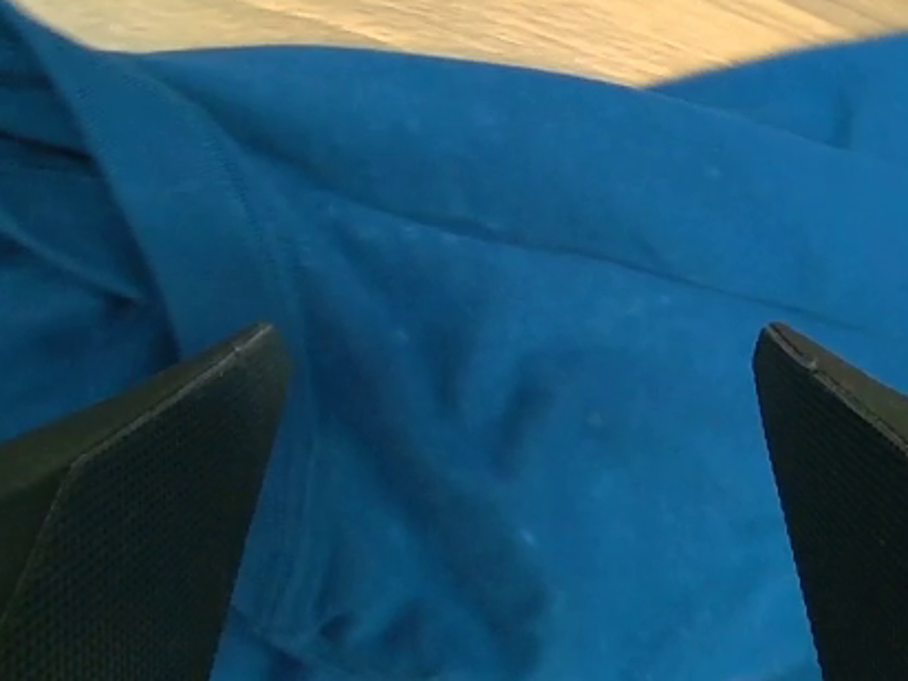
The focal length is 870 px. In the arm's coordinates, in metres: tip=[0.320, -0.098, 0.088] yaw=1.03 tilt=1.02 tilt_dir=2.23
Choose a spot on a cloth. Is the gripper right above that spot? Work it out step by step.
Cloth: at (516, 547)
Spot straight below the gripper: (404, 330)
Gap right in the image ≈ 0.024 m
Gap up in the image ≈ -0.050 m
Image right, in the arm's axes = (cos(yaw), sin(yaw)) = (cos(1.03), sin(1.03)) = (0.515, 0.857)
Image up, in the arm's axes = (-sin(yaw), cos(yaw)) = (-0.857, 0.515)
Move = gap right * image right + gap up * image up = 0.024 * (0.515, 0.857) + (-0.050) * (-0.857, 0.515) = (0.055, -0.005) m
New position = tip + move = (0.320, -0.098) + (0.055, -0.005) = (0.375, -0.103) m
Length of the move = sqrt(0.055^2 + (-0.005)^2) = 0.055 m
Lined up (within 0.02 m)? 0.055 >= 0.02, so no
